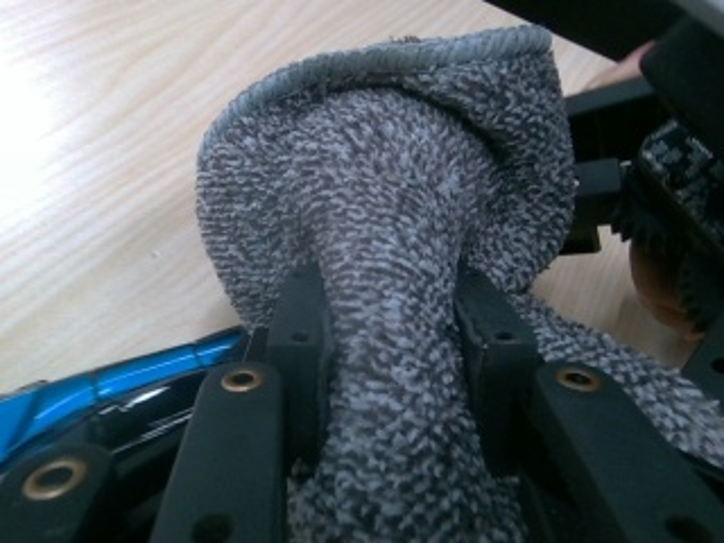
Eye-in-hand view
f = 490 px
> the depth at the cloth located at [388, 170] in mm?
90 millimetres
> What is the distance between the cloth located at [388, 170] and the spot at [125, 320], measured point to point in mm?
104 millimetres
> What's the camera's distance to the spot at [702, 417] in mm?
78 millimetres
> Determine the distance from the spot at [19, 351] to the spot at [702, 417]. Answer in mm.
163 millimetres
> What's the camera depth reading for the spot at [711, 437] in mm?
76 millimetres
